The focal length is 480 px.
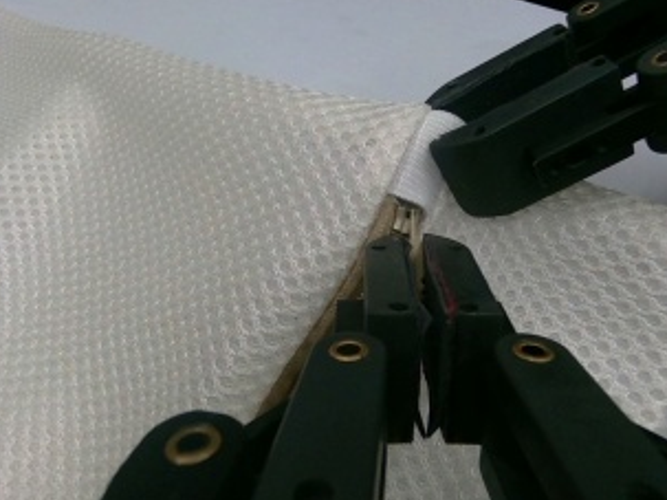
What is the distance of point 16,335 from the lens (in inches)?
5.89

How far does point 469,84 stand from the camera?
0.125 m

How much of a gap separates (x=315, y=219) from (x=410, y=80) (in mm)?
158

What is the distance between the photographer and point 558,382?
0.060 meters

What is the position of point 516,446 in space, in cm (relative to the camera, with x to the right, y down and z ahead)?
(2.4, 2.6, 6.1)

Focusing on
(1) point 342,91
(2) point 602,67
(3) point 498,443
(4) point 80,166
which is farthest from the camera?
(1) point 342,91

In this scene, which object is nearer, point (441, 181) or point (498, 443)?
point (498, 443)

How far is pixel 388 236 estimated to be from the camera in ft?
0.332

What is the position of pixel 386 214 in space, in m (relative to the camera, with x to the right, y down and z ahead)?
(0.012, -0.008, 0.109)

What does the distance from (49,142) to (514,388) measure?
18.8 centimetres

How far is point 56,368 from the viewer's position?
145 mm

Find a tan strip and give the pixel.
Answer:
(329, 316)

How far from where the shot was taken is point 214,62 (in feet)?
0.808

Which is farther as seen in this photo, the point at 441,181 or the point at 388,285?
the point at 441,181

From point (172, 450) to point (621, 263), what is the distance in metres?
0.102

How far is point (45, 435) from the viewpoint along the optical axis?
0.442 ft

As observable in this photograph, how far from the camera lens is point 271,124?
124mm

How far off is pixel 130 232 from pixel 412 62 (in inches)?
6.65
